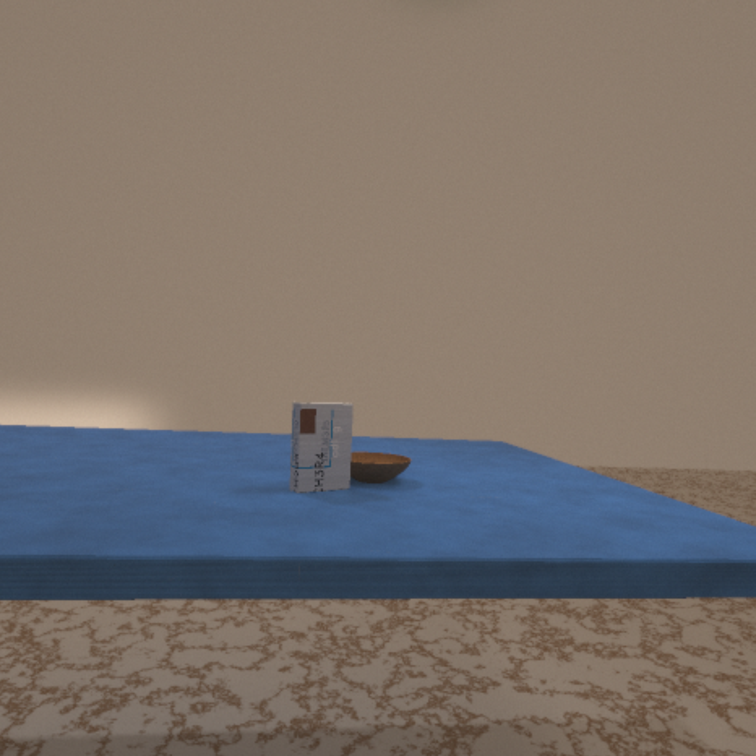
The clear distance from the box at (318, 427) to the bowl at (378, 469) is 0.3 in.
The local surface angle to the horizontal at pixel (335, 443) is 90 deg.
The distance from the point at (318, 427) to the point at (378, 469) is 3.6 in.
